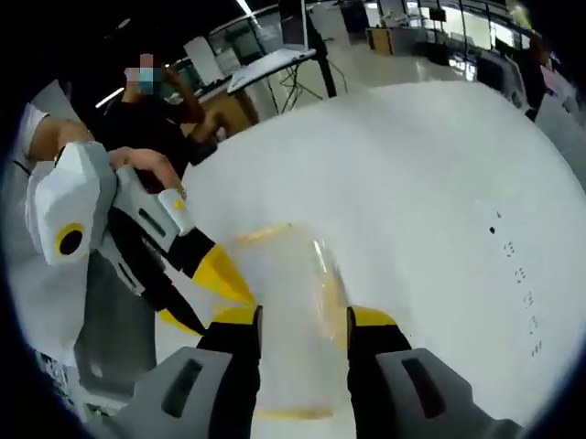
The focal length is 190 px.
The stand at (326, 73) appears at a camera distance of 56.9 centimeters.
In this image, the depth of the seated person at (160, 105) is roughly 59.0 centimeters.
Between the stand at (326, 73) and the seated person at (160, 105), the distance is 73.8 centimeters.
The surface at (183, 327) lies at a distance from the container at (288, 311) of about 12.6 centimeters.
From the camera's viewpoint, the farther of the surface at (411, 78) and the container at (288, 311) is the surface at (411, 78).
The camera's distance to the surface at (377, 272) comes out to 20.9 centimeters.
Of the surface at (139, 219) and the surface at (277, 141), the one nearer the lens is the surface at (139, 219).
